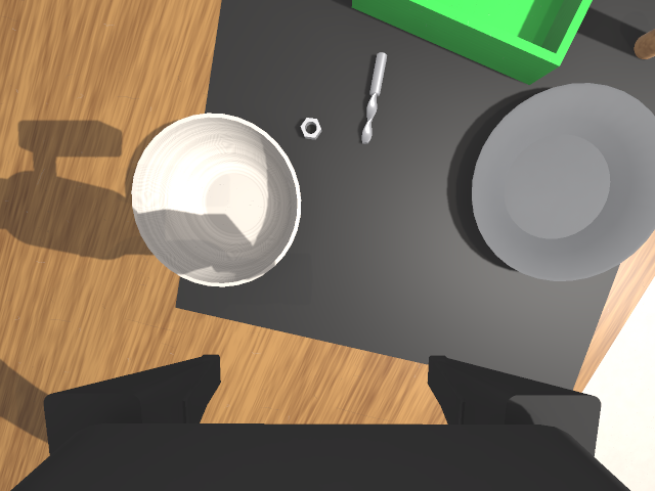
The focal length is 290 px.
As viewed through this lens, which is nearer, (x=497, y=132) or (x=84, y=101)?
(x=497, y=132)

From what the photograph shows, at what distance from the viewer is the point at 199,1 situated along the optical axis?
0.821ft

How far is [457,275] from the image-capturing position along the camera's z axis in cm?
27.4

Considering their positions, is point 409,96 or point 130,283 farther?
point 130,283

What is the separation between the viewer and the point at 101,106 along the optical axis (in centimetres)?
26.5

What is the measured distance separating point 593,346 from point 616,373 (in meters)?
1.43

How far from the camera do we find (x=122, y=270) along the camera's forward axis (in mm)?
286

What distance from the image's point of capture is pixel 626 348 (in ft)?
3.96

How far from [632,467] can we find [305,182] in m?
2.02

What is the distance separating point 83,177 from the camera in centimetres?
27.5

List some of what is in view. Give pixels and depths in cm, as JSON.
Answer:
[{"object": "nut", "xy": [310, 122], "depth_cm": 25.4}, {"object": "bowl", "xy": [216, 199], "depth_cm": 26.9}, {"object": "plate", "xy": [568, 182], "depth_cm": 25.5}]

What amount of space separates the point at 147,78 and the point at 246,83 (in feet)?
0.30

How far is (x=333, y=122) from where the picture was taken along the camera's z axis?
10.20 inches

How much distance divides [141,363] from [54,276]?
124mm

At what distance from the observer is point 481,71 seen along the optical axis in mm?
249

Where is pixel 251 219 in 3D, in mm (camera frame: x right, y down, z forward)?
(-72, -25, 270)

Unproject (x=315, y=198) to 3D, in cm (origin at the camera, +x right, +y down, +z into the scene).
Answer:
(-1.1, -4.4, 26.9)
